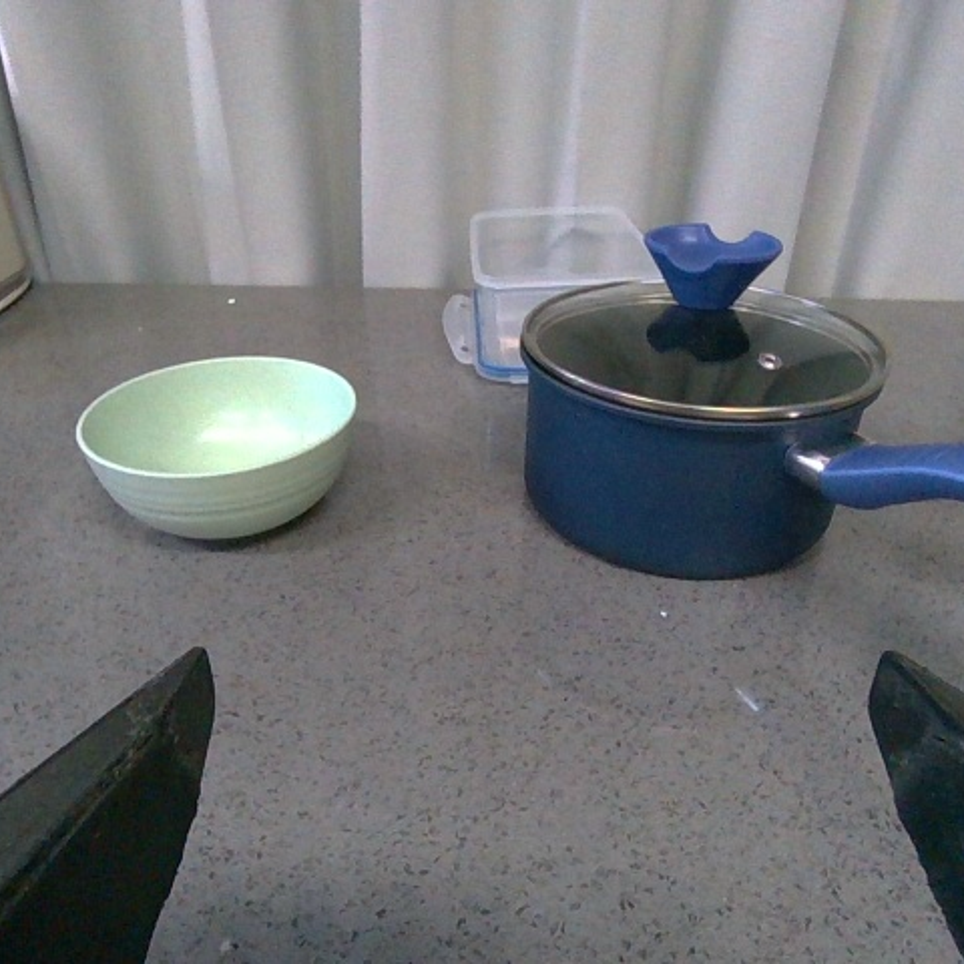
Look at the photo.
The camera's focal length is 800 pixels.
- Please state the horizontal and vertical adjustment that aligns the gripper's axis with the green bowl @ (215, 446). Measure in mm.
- It's 145 millimeters to the left and 132 millimeters down.
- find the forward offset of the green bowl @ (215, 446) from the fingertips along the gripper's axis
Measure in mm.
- Roughly 322 millimeters ahead of the tips.
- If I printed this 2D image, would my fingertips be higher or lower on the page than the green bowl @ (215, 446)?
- The fingertips are lower in the 2D image.
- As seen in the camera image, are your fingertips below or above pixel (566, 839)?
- In the camera image, the fingertips are above pixel (566, 839).
